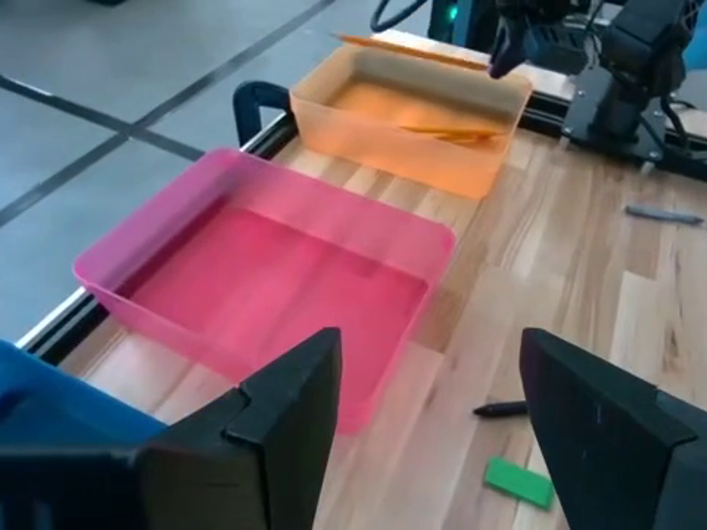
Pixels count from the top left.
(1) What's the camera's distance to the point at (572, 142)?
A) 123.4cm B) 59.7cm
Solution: B
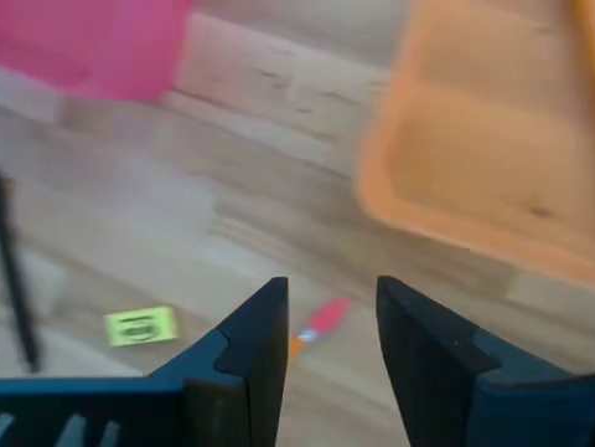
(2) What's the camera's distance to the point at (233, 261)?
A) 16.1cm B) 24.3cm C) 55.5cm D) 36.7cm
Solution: B
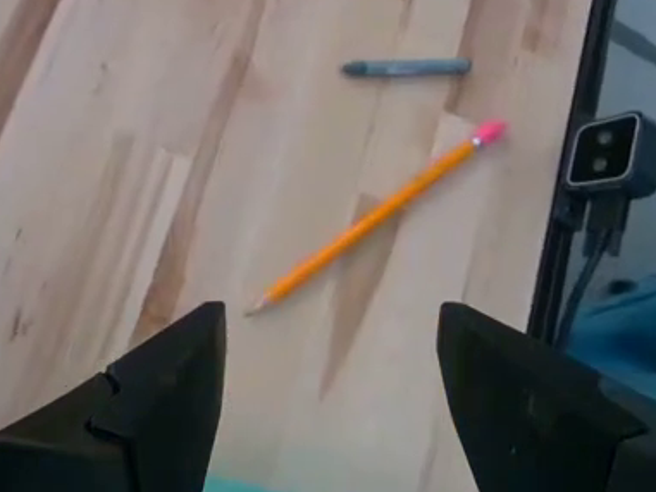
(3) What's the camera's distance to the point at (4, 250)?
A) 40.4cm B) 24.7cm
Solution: B
